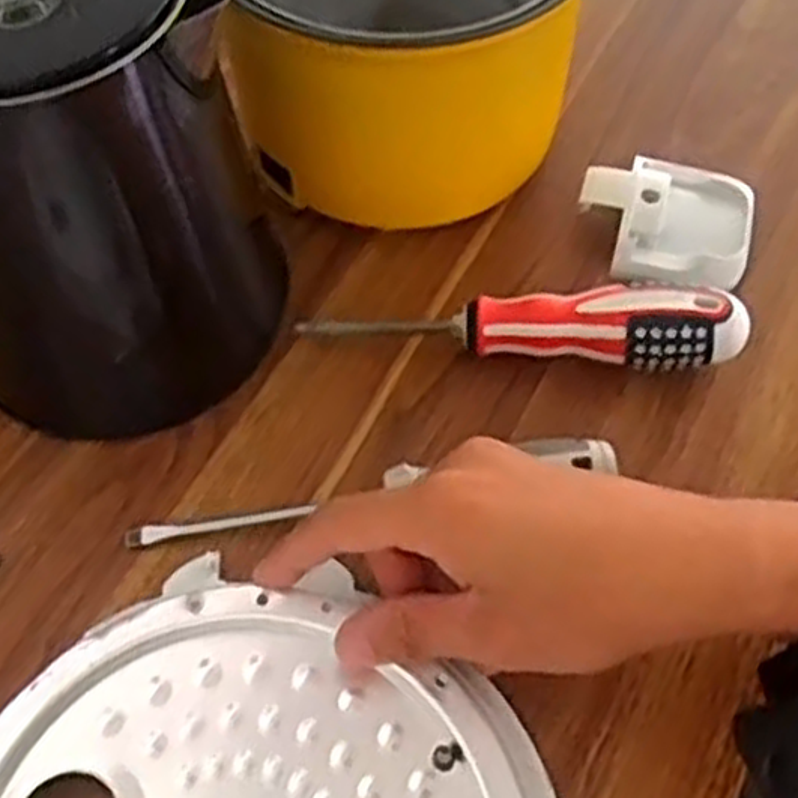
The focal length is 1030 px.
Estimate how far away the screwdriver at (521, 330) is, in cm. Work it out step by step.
Edges: (307, 321), (745, 348)
Physical span across the line of sight ≈ 18.9 cm
Span in the image = √((745 - 307)² + (348 - 321)²) = 439 px
Depth = focal length × physical span / span in the image = 1030 × 18.9 / 439 = 44.3 cm
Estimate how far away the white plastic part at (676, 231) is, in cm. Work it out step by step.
Edges: (577, 202), (754, 202)
Physical span across the line of sight ≈ 8.4 cm
Span in the image = 754 - 577 = 177 px
Depth = focal length × physical span / span in the image = 1030 × 8.4 / 177 = 48.9 cm
